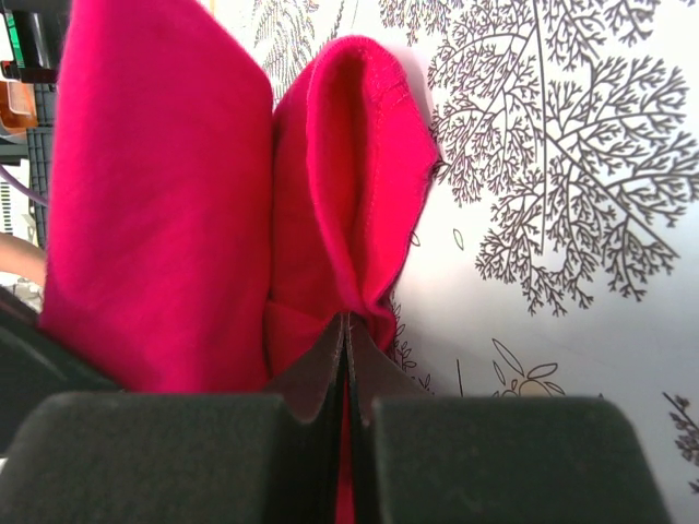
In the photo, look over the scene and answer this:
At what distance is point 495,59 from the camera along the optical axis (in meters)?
0.087

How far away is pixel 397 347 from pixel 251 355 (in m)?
0.047

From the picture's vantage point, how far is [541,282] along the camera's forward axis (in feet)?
0.278

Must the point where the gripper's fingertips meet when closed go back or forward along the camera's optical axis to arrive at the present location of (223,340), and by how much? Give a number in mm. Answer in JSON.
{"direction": "back", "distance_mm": 24}

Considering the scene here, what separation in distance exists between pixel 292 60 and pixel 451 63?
11.0 centimetres

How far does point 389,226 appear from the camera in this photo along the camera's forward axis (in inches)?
4.91

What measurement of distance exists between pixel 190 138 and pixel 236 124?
1.9 cm

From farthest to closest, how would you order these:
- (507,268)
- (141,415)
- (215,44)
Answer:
(215,44) > (507,268) > (141,415)

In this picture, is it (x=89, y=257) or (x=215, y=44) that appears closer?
(x=89, y=257)

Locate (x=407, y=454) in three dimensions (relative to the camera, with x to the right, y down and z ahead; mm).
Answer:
(4, 14, 31)

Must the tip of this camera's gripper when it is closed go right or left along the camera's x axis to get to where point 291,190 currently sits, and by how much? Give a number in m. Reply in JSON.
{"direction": "left", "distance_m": 0.019}

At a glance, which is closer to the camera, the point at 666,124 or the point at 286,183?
the point at 666,124

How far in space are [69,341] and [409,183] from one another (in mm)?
92

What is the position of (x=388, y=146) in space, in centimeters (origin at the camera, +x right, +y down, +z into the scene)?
(1.1, -3.3, 11.8)

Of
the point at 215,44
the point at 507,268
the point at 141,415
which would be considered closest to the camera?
the point at 141,415

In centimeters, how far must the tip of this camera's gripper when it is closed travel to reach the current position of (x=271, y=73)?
13.9

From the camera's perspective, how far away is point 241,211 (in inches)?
5.20

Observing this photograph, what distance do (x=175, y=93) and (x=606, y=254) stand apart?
106 millimetres

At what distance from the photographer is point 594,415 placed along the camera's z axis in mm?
33

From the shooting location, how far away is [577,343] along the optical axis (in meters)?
0.079

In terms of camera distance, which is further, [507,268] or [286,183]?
[286,183]

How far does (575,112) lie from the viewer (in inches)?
2.90

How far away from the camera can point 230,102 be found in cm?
12.7

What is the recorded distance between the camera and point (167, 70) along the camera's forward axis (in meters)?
0.109

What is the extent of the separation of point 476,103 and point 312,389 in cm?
7.0

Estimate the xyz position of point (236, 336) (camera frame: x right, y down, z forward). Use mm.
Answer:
(-35, 21, 132)

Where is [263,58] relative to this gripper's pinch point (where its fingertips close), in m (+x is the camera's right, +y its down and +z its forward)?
(-0.044, -0.128, 0.073)
